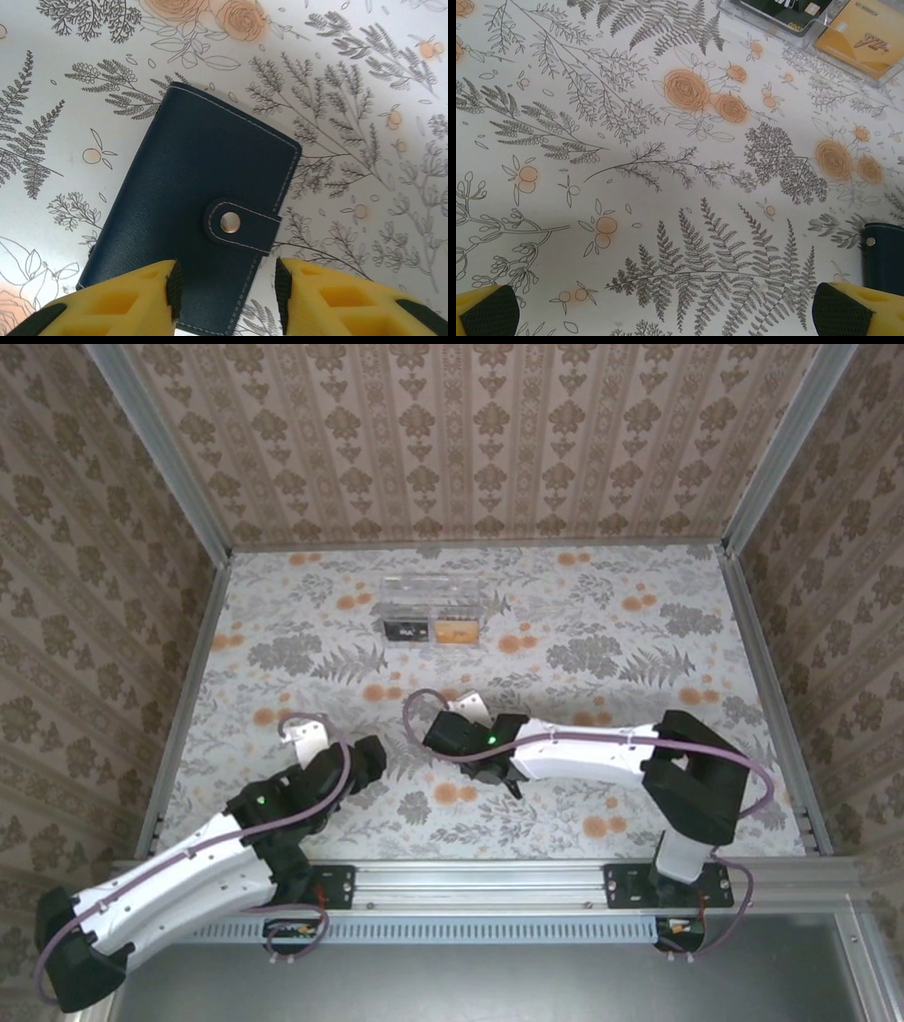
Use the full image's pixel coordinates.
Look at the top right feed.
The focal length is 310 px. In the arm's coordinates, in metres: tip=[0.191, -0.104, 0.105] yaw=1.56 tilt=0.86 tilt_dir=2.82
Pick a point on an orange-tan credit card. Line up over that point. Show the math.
Orange-tan credit card: pixel (868, 41)
Going straight down, the gripper lands at: (610, 300)
Gap right in the picture ≈ 0.242 m
Gap up in the picture ≈ 0.237 m
Picture right, in the arm's axes = (cos(yaw), sin(yaw)) = (cos(1.56), sin(1.56)) = (0.011, 1.000)
Picture up, in the arm's axes = (-sin(yaw), cos(yaw)) = (-1.000, 0.011)
Move = gap right × picture right + gap up × picture up = 0.242 × (0.011, 1.000) + 0.237 × (-1.000, 0.011) = (-0.234, 0.245) m
Target = tip + move = (0.191, -0.104) + (-0.234, 0.245) = (-0.043, 0.141) m
Length of the move = √((-0.234)² + 0.245²) = 0.339 m
Lined up already (within 0.02 m)? 0.339 ≥ 0.02, so no
